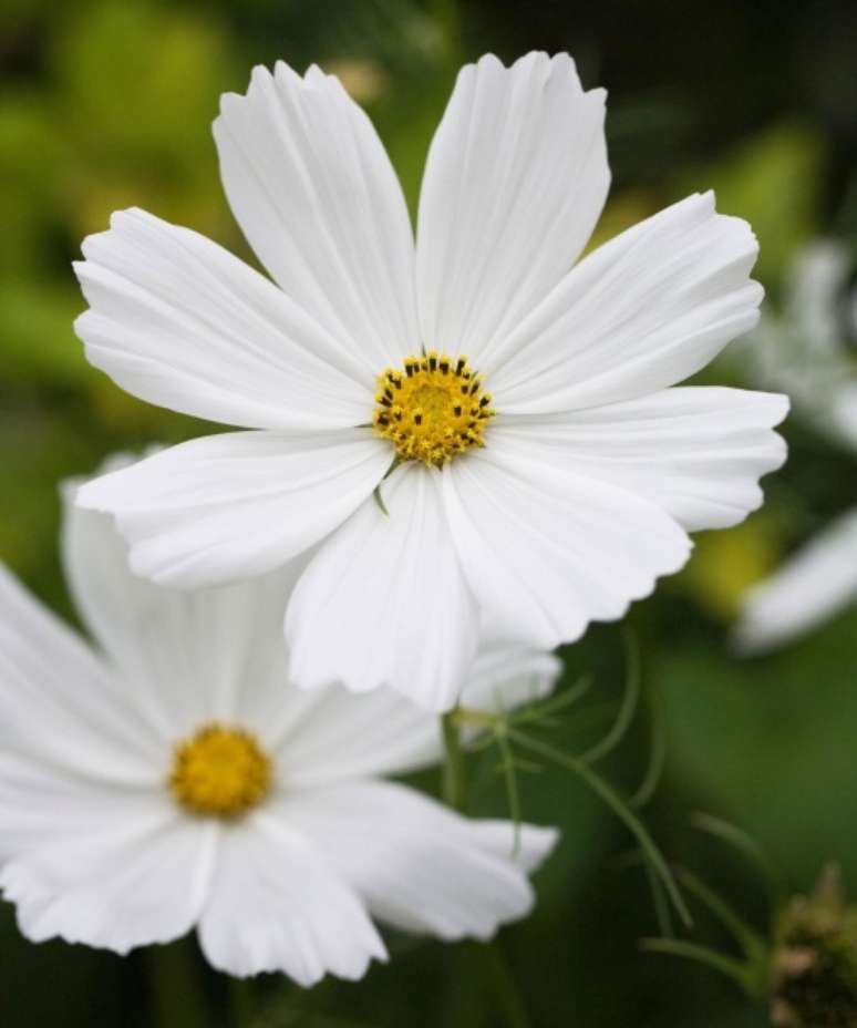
**Estimate the physical length of the white flower petal at (237,502) from the picture.
A: 2.1 cm
B: 3.2 cm**
B

**Not the pixel distance, the real one: how far is the white flower petal at (237,502) from the white petal cluster at (386,302)?
A: 3.4 cm
B: 7.3 cm**
A

**Please work out how wide the flower disc floret at (432,408) is.**
1.3 cm

